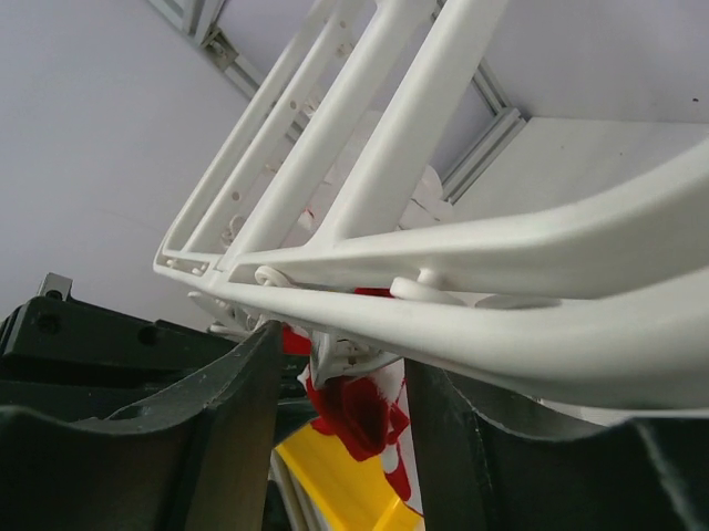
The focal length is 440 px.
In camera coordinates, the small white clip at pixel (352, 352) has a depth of 5.5 inches.
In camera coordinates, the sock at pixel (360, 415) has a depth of 5.8 inches.
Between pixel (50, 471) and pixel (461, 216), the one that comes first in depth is pixel (50, 471).
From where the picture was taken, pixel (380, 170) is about 5.5 inches away.
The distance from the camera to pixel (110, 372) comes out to 6.1 inches.
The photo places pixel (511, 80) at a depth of 29.6 inches.
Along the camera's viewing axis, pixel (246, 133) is 11.3 inches out.
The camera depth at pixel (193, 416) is 2.7 inches.
